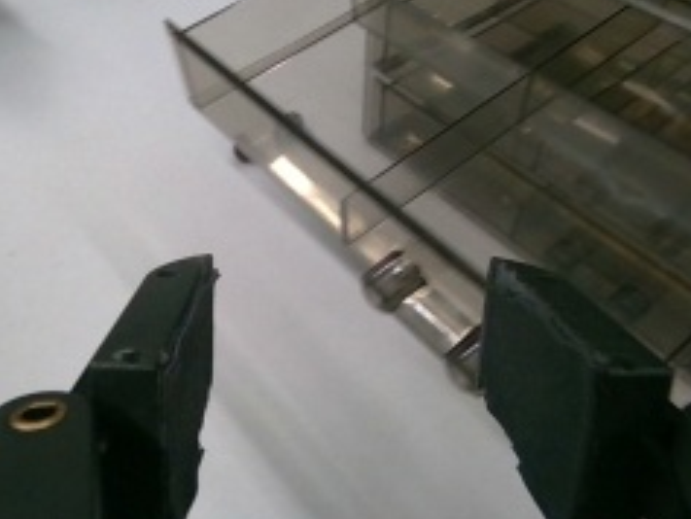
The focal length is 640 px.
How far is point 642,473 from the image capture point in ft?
0.242

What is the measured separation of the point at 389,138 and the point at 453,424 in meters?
0.122

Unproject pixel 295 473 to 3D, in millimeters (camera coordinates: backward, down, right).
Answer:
(-195, 66, -16)

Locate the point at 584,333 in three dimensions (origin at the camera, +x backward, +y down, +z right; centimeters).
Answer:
(-7.8, 0.9, 2.8)

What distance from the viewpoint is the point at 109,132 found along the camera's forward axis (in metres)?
0.291

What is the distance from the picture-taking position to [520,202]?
227mm

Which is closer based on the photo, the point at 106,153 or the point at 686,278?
the point at 686,278

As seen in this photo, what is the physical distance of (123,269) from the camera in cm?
24.2

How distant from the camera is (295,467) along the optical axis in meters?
0.196

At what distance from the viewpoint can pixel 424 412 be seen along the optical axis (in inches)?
8.17

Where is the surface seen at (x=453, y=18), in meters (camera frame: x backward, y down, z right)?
(-0.220, -0.082, 0.036)

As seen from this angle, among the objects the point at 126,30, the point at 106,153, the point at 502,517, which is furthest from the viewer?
the point at 126,30

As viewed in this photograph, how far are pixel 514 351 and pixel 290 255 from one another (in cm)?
16.3

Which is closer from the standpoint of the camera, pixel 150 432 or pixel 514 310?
pixel 150 432

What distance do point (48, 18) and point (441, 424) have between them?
0.317 metres

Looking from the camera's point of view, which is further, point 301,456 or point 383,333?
point 383,333

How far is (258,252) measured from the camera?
0.247 m

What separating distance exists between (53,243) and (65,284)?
0.023m

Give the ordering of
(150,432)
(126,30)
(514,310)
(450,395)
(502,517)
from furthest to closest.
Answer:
(126,30) > (450,395) > (502,517) > (514,310) > (150,432)

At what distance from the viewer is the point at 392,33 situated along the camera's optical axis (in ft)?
0.763

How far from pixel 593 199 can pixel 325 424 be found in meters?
0.110

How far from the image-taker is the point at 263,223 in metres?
0.256

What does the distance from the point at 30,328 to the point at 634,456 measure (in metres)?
0.214
